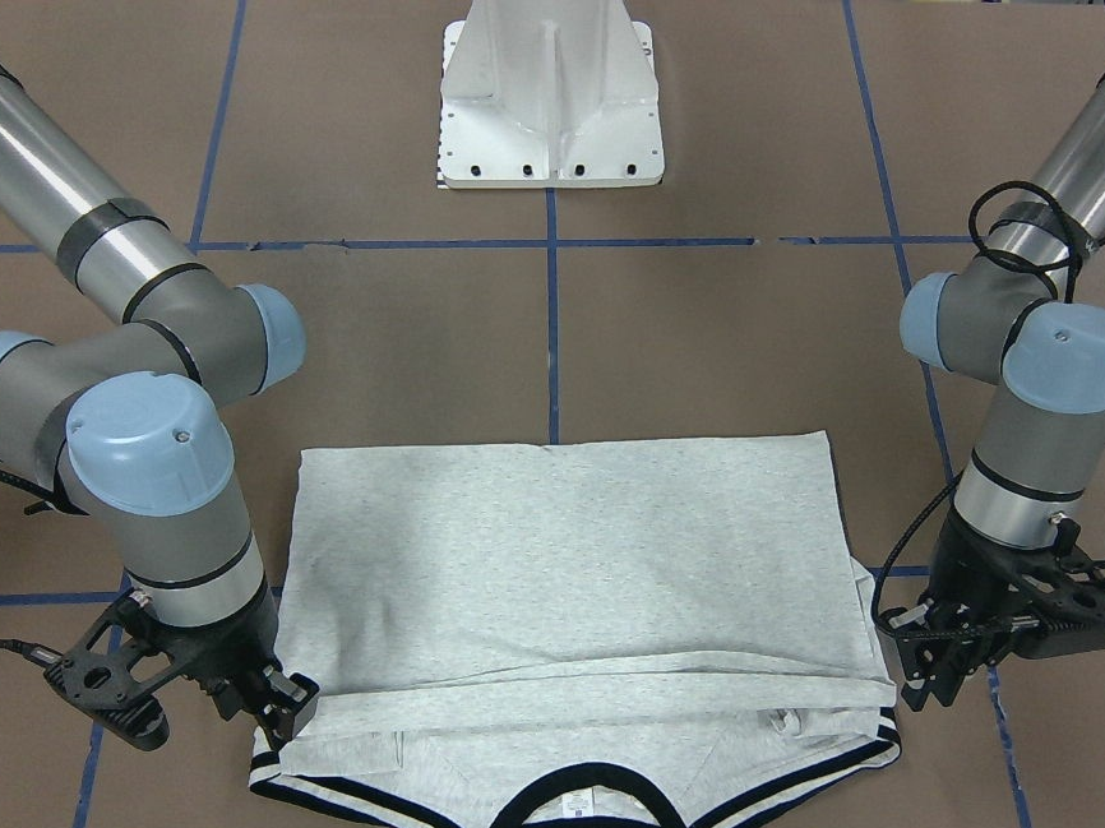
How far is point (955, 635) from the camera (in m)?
0.65
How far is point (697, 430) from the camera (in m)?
0.91
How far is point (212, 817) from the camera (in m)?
0.74
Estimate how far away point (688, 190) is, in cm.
103.9
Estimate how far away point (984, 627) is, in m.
0.66
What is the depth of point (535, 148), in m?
1.03
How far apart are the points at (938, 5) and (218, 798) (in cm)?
126.5
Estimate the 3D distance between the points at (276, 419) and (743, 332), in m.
0.50
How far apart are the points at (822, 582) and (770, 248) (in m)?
0.41
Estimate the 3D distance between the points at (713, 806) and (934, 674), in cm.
21.9
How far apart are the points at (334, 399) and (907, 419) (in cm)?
59.6
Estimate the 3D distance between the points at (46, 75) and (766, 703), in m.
1.11
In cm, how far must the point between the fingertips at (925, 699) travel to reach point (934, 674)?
4.6
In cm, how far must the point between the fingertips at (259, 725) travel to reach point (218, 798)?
9.8
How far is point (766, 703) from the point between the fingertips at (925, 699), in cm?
13.3
